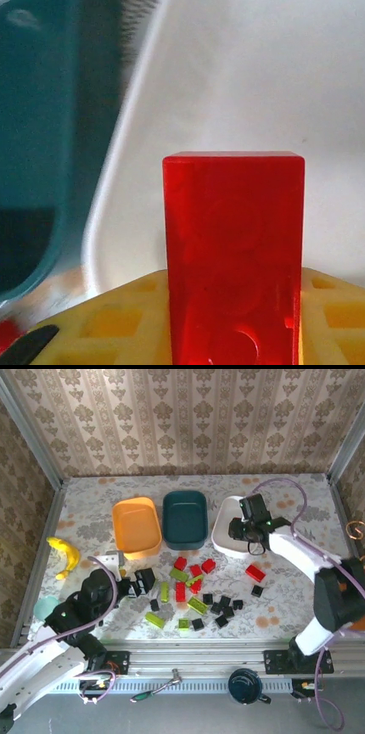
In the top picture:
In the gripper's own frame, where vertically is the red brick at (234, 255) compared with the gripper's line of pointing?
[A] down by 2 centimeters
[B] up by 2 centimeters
B
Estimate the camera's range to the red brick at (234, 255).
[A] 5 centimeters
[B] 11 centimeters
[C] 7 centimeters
C
